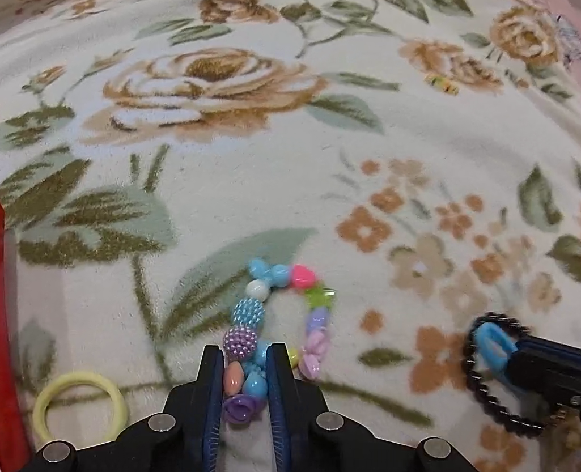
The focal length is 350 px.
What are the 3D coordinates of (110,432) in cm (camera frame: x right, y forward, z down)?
(-6.2, 9.7, 6.9)

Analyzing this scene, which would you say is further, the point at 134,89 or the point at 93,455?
the point at 134,89

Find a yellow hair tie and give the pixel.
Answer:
(81, 409)

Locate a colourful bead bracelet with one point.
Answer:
(313, 310)

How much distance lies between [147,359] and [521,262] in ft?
0.67

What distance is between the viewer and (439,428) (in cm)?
11.7

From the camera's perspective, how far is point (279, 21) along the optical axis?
0.30 m

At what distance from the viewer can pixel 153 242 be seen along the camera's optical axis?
149 millimetres

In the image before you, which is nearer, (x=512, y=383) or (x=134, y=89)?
(x=512, y=383)

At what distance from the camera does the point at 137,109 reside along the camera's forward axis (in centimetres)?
19.4

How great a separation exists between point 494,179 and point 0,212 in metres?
0.30

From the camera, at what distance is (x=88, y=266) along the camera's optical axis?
13.8 centimetres

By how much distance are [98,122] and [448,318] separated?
22.3 cm

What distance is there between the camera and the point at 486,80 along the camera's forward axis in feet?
1.06

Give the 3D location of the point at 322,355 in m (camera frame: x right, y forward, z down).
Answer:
(0.013, 0.130, 0.046)

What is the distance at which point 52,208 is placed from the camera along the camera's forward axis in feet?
0.50

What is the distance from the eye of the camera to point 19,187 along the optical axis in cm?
15.5

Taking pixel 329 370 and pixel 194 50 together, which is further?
pixel 194 50

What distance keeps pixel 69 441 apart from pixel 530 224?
27.7 centimetres
